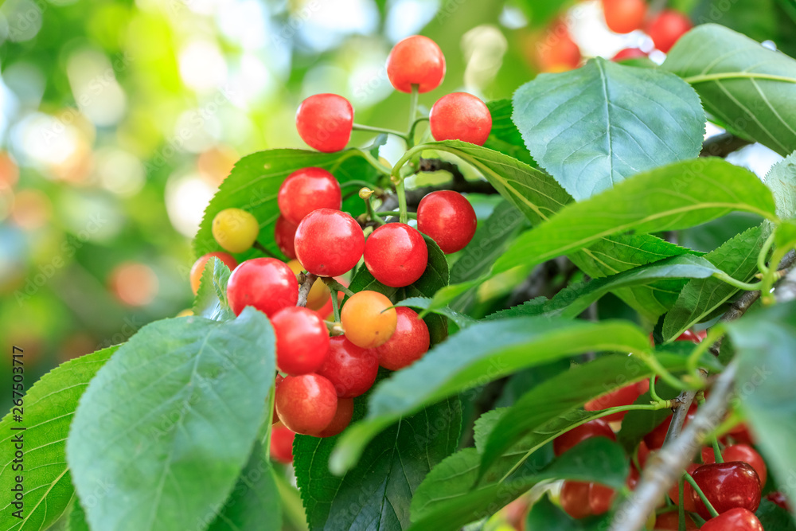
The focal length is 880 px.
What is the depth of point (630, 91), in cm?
27.1
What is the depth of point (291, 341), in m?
0.221
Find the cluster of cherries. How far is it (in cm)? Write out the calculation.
Pixel: (337, 252)
Opposite edges: (274, 456), (427, 39)
Span in pixels = √((427 − 274)² + (456 − 39)²) = 444 px
Real span ≈ 12.4 cm
Depth = focal length × real span ÷ span in pixels = 880 × 12.4 ÷ 444 = 24.6 cm
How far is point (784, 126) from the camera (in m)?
0.300
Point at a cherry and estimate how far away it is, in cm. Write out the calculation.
Pixel: (727, 487)
Opposite edges: (692, 492), (759, 485)
Span in pixels = √((759 − 692)² + (492 − 485)²) = 67 px
Real span ≈ 1.9 cm
Depth = focal length × real span ÷ span in pixels = 880 × 1.9 ÷ 67 = 25.0 cm
